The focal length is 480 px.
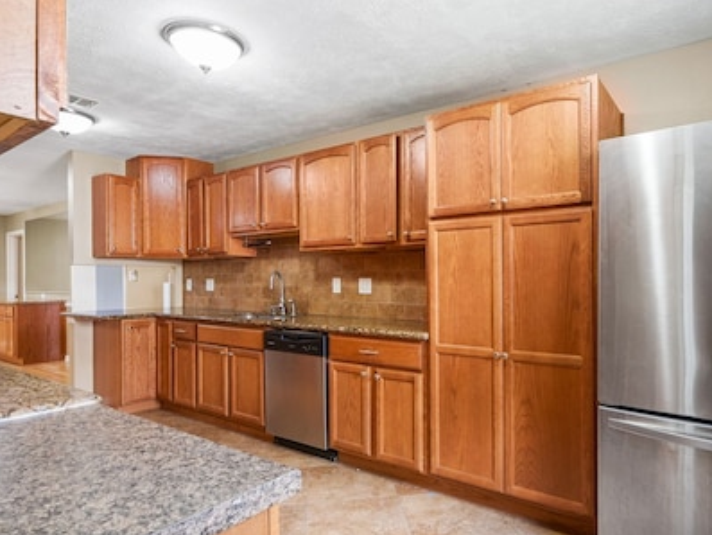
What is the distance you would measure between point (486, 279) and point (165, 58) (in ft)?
6.79

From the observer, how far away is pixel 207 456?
0.80m

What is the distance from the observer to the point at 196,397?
158 inches

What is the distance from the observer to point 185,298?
5290 millimetres

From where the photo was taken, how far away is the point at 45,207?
7.87 metres

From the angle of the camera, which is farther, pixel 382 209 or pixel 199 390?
pixel 199 390

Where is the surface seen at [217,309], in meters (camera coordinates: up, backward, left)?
(-0.44, -4.90, 1.35)

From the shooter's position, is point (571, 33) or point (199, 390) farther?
point (199, 390)

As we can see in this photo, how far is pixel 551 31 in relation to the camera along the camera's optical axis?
2302mm

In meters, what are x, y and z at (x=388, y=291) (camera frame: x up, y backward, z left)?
(-0.19, -3.50, -0.25)

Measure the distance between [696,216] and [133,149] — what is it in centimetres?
444

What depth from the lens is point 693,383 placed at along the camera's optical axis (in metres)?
1.58

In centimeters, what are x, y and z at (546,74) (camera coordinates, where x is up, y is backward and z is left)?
(112, -276, -112)

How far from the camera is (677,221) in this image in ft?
5.42

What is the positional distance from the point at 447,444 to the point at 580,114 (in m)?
1.76

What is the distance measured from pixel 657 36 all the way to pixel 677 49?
0.19 metres

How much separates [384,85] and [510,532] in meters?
2.58

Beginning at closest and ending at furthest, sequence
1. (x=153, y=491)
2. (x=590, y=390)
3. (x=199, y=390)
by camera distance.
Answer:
1. (x=153, y=491)
2. (x=590, y=390)
3. (x=199, y=390)

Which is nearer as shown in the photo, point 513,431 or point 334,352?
point 513,431

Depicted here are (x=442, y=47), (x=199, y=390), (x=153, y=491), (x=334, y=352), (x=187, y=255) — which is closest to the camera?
(x=153, y=491)

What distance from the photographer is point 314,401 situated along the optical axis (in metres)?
3.12

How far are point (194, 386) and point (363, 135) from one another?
245cm

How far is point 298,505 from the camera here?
2.49m
